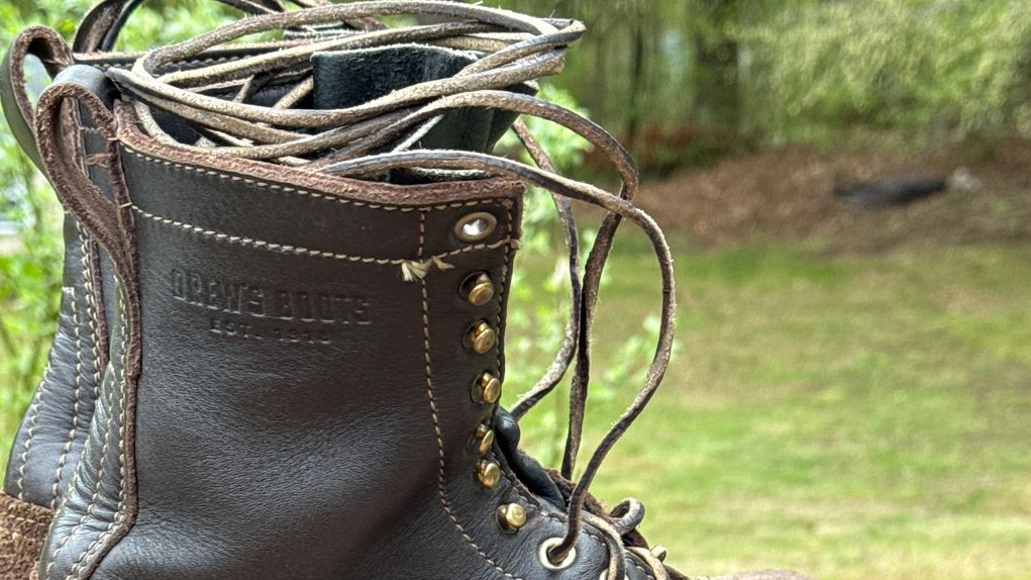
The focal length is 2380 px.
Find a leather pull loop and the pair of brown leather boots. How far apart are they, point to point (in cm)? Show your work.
Leather pull loop: at (75, 171), depth ≈ 66.9 cm
Pair of brown leather boots: at (417, 573), depth ≈ 69.2 cm
Gap in the image plane ≈ 14.8 cm
Depth gap = 69.2 - 66.9 = 2.3 cm
Straight-line distance = sqrt(gap in the image plane^2 + depth gap^2) = sqrt(14.8^2 + 2.3^2) = 15.0 cm
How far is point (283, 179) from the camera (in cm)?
63.3
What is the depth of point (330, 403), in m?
0.662
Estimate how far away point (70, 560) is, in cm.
68.7
